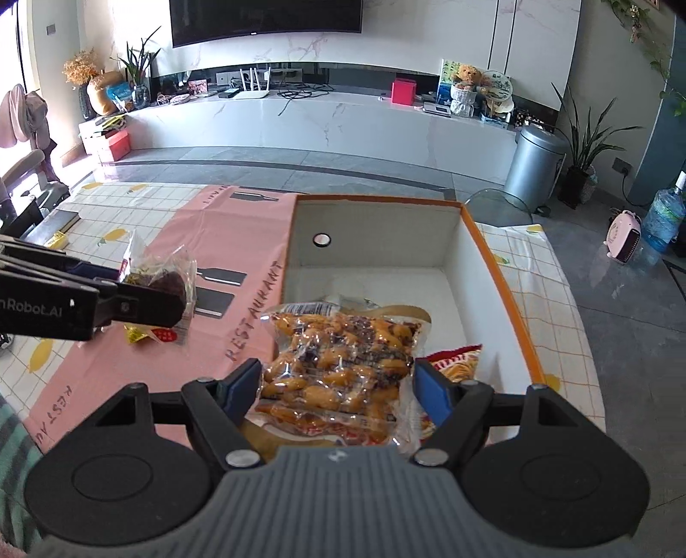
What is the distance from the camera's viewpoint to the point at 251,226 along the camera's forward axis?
1.677ft

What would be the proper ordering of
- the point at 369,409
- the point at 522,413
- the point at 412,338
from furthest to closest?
the point at 412,338
the point at 369,409
the point at 522,413

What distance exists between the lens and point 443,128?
1.44 metres

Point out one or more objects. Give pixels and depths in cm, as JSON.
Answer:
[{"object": "box", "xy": [475, 293], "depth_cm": 35.0}, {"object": "red snack bag", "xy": [459, 360], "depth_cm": 27.8}]

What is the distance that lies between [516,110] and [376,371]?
75.24 inches

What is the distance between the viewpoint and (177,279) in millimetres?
152

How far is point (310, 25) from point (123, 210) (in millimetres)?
1450

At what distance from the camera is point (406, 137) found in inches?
59.82

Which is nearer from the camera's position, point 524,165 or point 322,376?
point 322,376

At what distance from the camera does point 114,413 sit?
6.5 cm

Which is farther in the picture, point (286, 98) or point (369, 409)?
point (286, 98)

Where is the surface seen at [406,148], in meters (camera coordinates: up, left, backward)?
(0.745, -0.350, -1.565)

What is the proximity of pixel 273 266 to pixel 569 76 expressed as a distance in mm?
1963

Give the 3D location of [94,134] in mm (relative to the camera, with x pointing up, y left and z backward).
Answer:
(1087, 1724, -1556)

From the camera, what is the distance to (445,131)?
1.45m

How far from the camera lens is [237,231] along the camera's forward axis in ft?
1.65

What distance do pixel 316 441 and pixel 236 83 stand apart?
214.9cm

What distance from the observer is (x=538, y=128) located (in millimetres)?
1224
